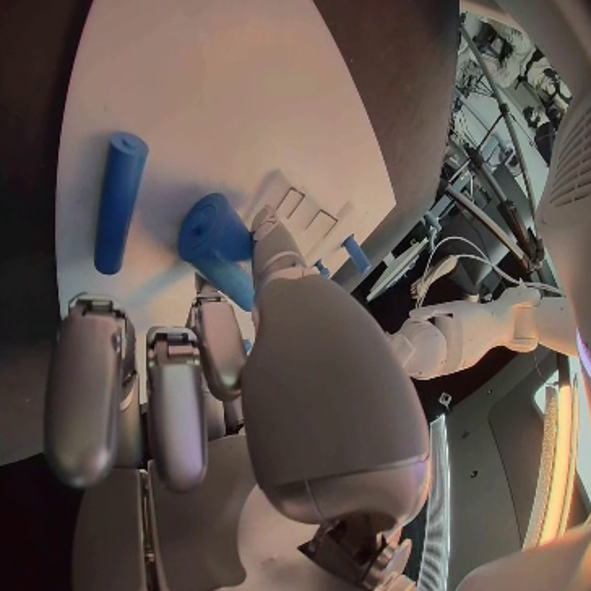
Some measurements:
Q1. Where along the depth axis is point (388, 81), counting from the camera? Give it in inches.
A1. 5.1 in, roughly.

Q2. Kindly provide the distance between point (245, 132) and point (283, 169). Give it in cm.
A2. It comes to 4.0 cm.

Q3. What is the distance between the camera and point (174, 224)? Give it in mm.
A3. It's about 104 mm away.

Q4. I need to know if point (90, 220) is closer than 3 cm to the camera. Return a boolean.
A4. false

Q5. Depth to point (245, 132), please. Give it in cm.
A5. 9.5 cm, roughly.

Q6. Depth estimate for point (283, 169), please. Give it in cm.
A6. Close to 13.1 cm.

